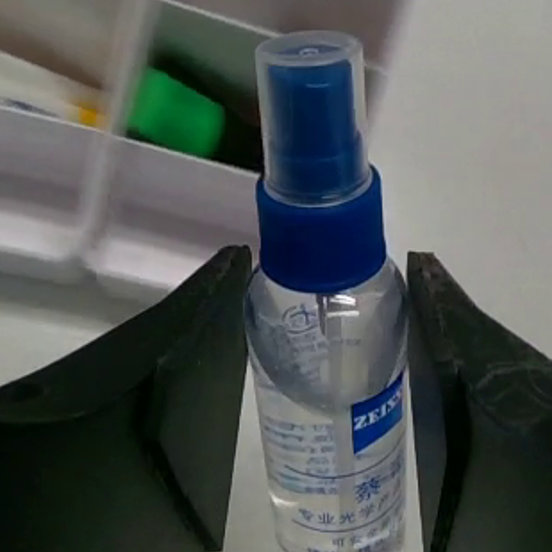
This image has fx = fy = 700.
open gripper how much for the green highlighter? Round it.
1 inch.

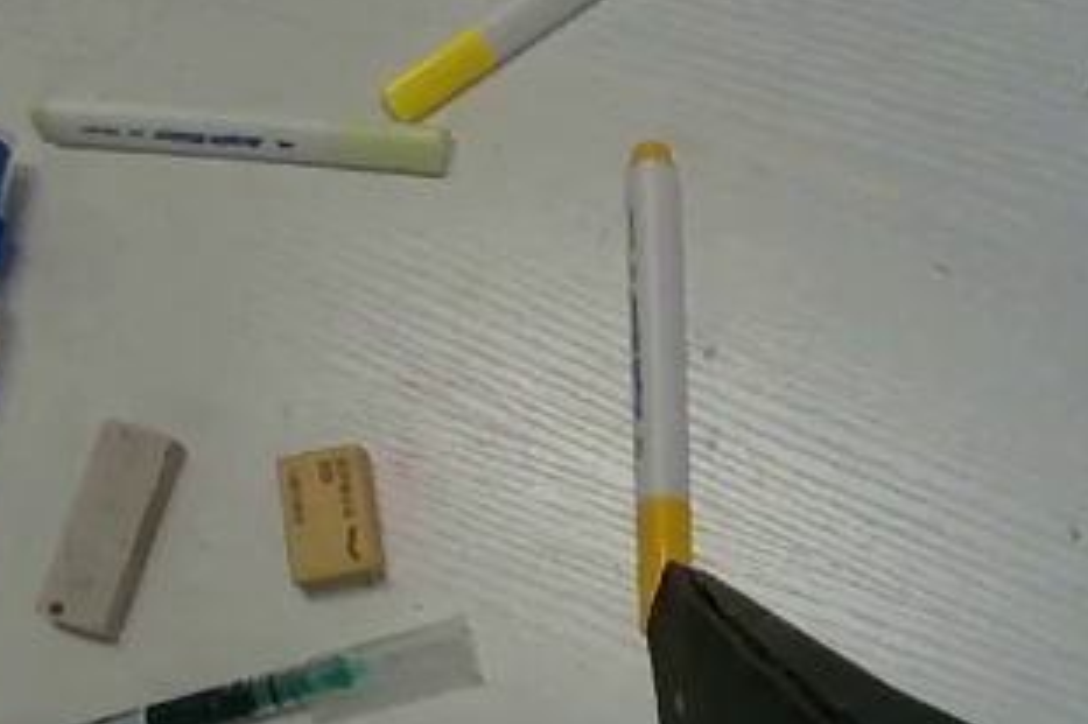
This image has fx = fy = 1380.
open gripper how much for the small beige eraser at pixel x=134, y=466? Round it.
1 inch.

